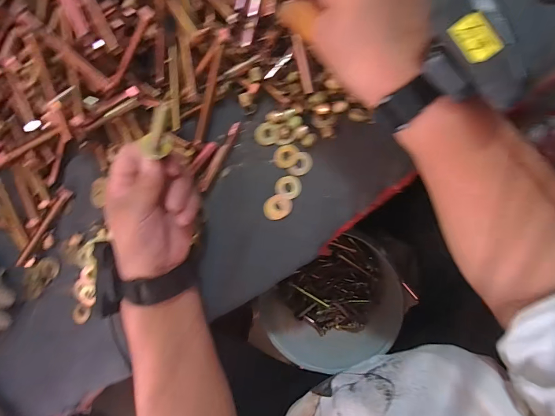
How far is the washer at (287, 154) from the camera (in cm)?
33.7
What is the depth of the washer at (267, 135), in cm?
34.0
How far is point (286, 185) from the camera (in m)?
0.333
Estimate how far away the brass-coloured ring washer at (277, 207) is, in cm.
33.7
